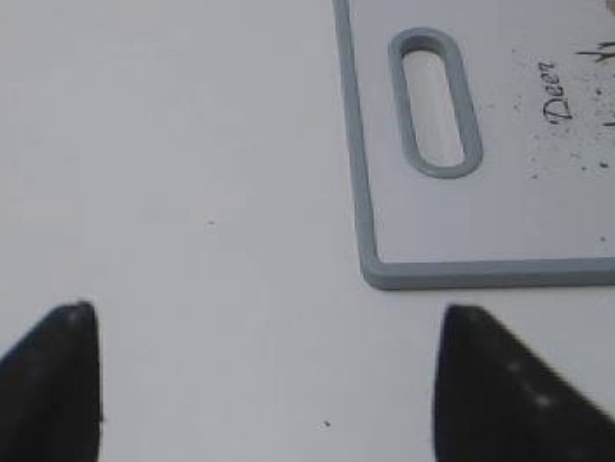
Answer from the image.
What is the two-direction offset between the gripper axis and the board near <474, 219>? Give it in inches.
right by 4.1 inches, down by 4.3 inches
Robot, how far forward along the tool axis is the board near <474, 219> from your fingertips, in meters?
0.277 meters
